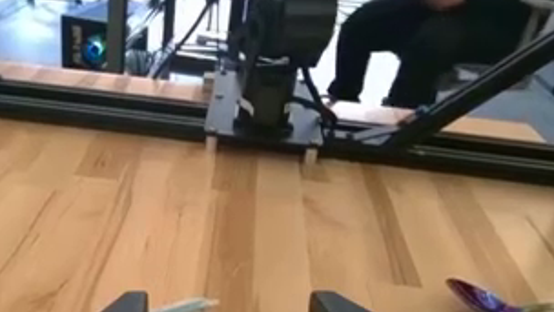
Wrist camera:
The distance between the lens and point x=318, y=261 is 49.6 centimeters.
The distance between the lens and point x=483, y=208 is 63.1 centimeters.
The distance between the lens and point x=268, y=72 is 63.8 centimeters.
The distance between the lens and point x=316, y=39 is 61.3 centimeters.
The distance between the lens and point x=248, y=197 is 57.4 centimeters.
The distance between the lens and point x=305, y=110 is 70.9 centimeters.
